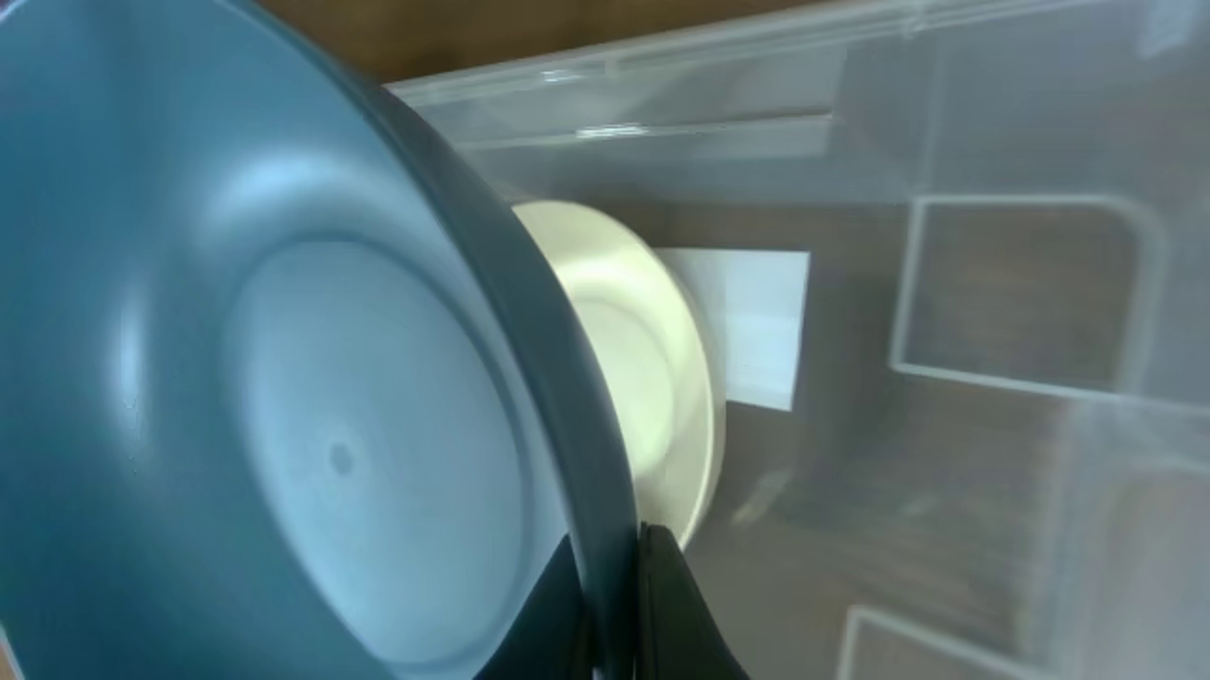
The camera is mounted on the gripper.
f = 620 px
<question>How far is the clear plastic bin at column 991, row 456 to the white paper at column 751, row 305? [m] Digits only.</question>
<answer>0.11</answer>
